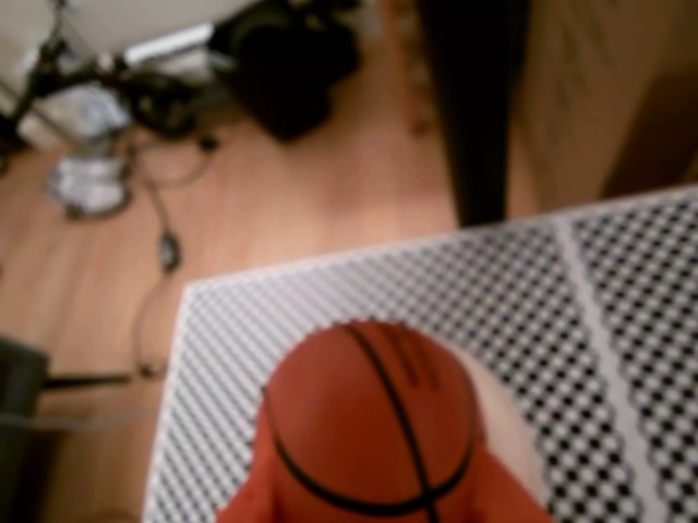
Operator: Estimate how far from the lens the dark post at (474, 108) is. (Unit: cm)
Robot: 17.7
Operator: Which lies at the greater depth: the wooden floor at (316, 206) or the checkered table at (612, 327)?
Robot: wooden floor
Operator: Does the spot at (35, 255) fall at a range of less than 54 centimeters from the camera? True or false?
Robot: false
